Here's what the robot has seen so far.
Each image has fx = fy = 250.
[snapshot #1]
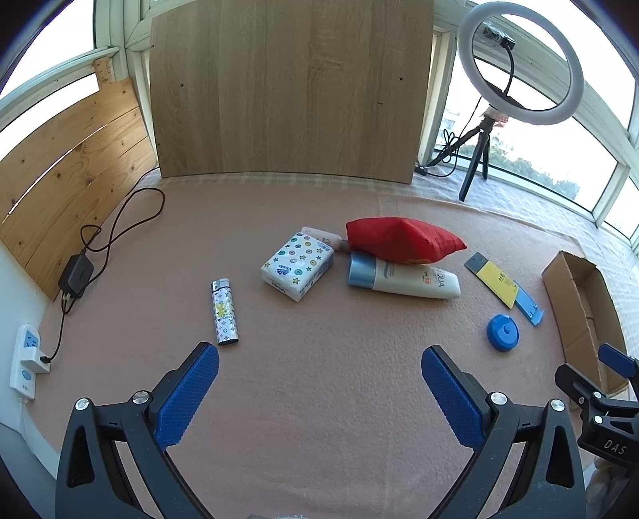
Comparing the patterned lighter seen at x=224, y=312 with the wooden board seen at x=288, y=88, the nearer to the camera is the patterned lighter.
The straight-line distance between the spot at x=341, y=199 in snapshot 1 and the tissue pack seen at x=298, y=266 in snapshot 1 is 18.4 centimeters.
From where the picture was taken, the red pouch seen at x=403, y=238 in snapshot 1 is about 24.1 centimeters away.
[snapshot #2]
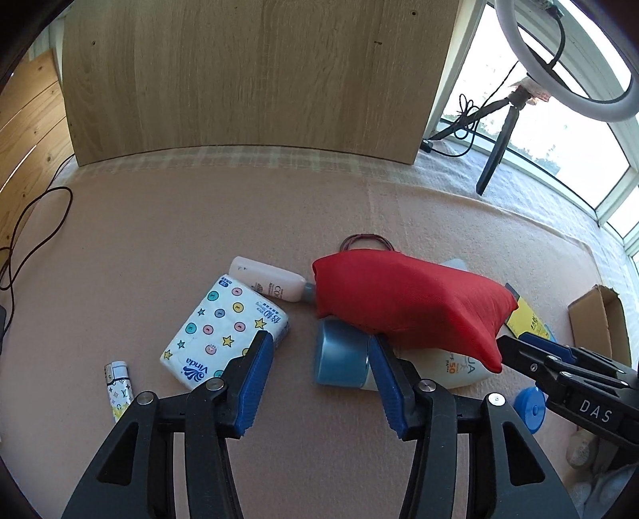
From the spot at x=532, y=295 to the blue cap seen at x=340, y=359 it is 26.1 centimeters.
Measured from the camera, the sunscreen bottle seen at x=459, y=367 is 14.4 centimeters away.
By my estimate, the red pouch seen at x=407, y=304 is 10.4 centimeters from the camera.
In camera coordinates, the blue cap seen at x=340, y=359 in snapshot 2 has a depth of 13.5 centimeters.
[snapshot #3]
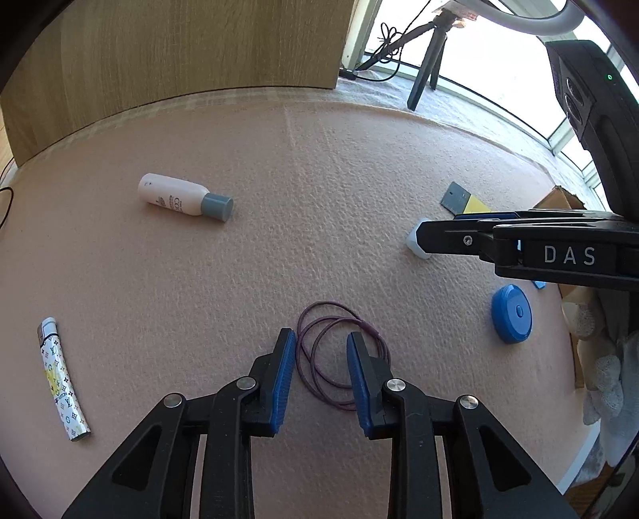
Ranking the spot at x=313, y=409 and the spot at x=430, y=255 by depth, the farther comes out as the spot at x=430, y=255.
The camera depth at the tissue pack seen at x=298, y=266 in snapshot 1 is 27.0 centimeters.
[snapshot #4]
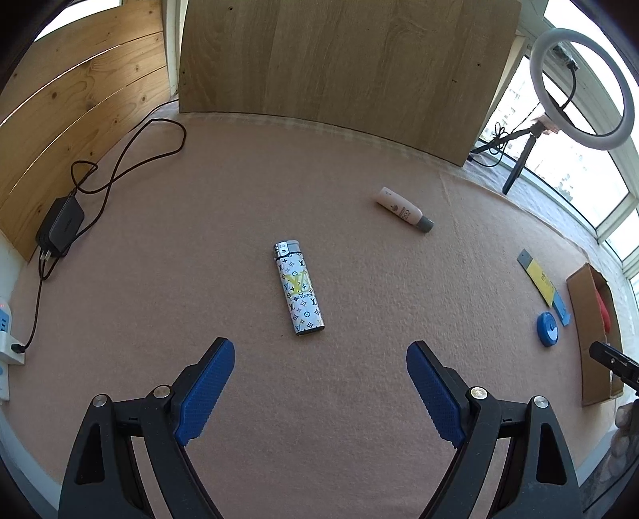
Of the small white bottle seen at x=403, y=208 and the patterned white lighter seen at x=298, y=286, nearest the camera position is the patterned white lighter.
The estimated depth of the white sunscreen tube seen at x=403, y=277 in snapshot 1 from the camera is 26.8 centimeters.
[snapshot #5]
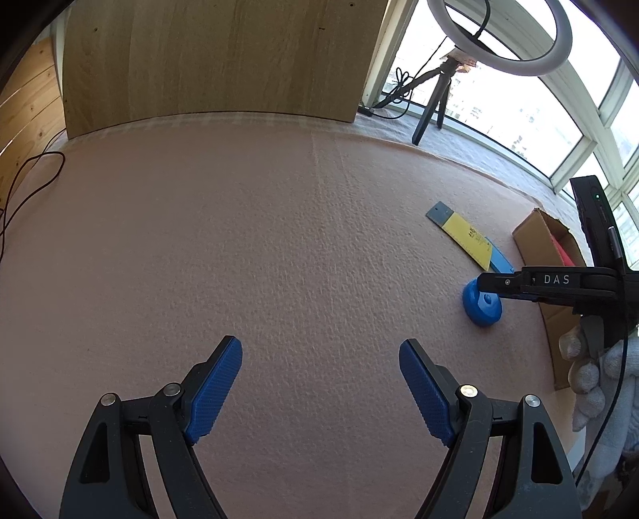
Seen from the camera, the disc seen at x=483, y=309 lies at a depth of 19.3 centimeters.
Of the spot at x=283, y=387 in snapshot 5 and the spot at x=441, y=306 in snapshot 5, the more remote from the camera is the spot at x=441, y=306 in snapshot 5.
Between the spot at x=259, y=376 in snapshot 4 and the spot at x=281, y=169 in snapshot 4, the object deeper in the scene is the spot at x=281, y=169 in snapshot 4.
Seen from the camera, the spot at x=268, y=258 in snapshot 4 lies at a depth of 21.3 centimeters.
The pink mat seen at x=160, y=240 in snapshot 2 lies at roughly 19.0 centimeters from the camera.
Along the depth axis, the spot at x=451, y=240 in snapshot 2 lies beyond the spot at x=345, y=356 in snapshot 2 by 9.9 centimeters.
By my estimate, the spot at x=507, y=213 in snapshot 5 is 33.2 centimeters from the camera.
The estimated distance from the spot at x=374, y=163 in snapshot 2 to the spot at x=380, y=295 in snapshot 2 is 23.0 centimeters.
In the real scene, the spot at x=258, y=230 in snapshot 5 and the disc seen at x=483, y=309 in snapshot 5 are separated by 21.7 centimeters, point to point.
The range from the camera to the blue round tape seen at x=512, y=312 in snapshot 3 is 14.9 centimeters.
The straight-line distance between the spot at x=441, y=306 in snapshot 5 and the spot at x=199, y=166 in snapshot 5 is 28.2 centimeters.
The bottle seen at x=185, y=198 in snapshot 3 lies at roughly 13.2 centimeters from the camera.
